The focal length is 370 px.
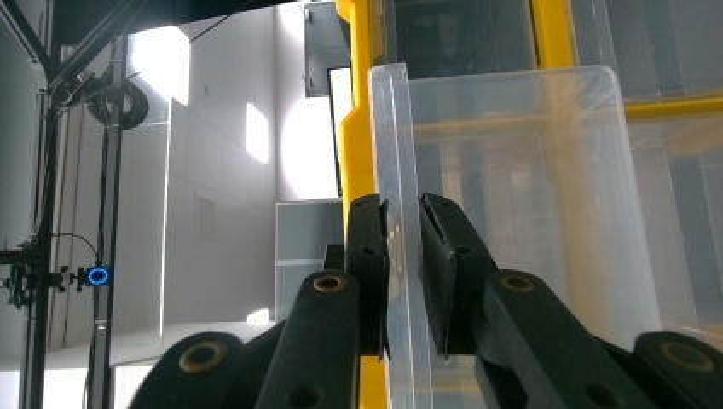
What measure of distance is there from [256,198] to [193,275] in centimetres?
111.6

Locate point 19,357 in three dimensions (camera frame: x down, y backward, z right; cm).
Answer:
(50.0, -120.6, -112.2)

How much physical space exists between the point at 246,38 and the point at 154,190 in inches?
89.45

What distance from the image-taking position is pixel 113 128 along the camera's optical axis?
143.4 centimetres

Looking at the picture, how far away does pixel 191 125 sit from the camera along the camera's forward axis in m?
2.794

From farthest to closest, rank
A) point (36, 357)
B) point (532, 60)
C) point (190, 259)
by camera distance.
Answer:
point (190, 259) → point (36, 357) → point (532, 60)

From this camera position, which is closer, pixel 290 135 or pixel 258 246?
pixel 258 246

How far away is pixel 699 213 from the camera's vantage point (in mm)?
165

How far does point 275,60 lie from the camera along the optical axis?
420.8 centimetres

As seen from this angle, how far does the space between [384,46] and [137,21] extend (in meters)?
1.442

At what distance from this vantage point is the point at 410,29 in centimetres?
18.6

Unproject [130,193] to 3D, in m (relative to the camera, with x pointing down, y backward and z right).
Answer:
(-0.061, -2.020, -1.274)

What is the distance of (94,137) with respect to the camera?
74.45 inches

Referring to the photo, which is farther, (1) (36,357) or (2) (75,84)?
(2) (75,84)

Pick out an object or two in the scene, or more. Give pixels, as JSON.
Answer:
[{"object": "clear drawer", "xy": [512, 212]}]

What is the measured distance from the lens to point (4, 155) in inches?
60.19

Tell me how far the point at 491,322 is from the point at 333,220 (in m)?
2.009

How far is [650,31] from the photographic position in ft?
0.585
